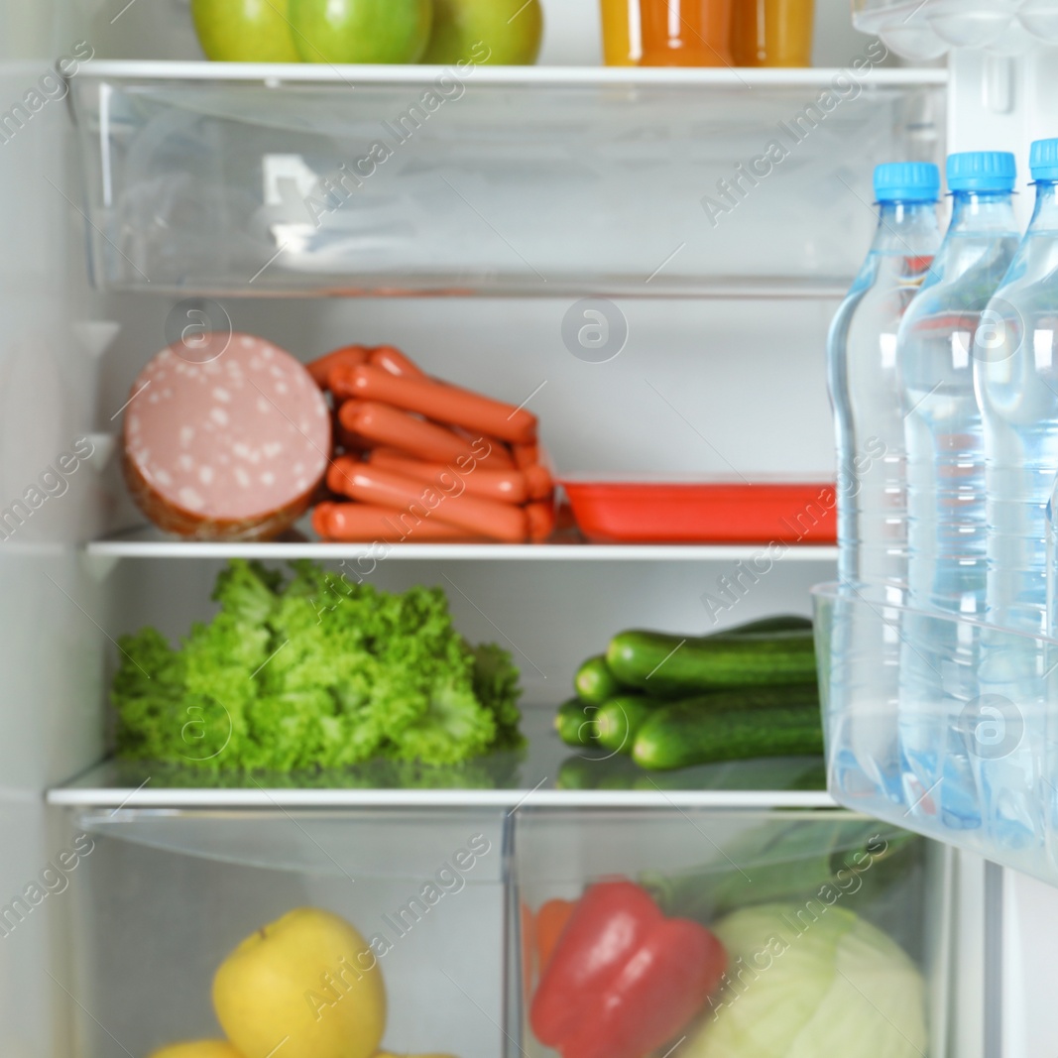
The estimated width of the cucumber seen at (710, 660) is 3.1 cm.
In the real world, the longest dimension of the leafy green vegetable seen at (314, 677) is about 22.9 cm.
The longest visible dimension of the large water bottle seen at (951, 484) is 28.7 cm.
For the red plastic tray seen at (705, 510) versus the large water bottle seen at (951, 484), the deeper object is the red plastic tray.
